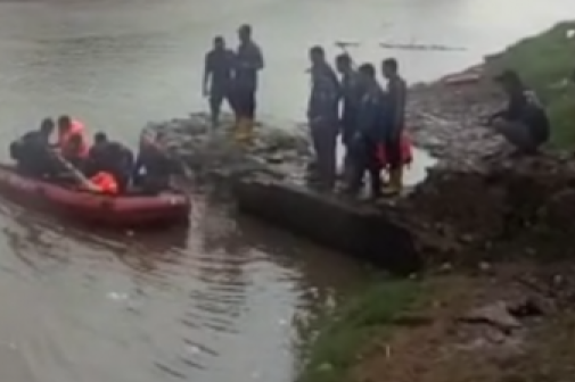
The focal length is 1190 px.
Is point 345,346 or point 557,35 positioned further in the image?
point 557,35

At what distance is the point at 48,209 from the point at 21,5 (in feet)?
41.3

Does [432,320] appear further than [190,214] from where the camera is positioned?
No

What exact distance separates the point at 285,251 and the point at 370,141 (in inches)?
39.1

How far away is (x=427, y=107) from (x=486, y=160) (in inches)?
151

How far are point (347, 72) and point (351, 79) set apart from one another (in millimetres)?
107

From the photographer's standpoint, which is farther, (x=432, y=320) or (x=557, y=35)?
(x=557, y=35)

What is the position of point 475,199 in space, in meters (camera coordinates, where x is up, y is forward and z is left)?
(-0.04, 7.30, -1.11)

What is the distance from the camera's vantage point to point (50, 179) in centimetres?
810

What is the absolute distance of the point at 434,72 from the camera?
15315 mm

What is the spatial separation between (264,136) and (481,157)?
5.75 ft

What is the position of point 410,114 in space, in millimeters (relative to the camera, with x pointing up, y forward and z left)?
(759, 11817, -1195)

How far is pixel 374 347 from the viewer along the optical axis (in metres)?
5.49

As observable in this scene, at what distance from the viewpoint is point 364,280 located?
22.7 ft

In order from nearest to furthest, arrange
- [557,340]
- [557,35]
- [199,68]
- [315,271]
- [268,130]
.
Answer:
[557,340] → [315,271] → [268,130] → [199,68] → [557,35]

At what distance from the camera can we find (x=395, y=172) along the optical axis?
7.99 metres

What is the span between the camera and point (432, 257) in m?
6.80

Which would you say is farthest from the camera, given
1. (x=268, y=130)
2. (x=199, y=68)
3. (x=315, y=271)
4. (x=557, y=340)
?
(x=199, y=68)

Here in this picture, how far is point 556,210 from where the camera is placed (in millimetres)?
6864

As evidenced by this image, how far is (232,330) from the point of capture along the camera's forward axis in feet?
20.5

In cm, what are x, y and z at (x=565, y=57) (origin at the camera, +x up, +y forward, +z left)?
(157, 1417, -321)

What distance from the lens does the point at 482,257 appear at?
22.3 feet

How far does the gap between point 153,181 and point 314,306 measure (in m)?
1.92
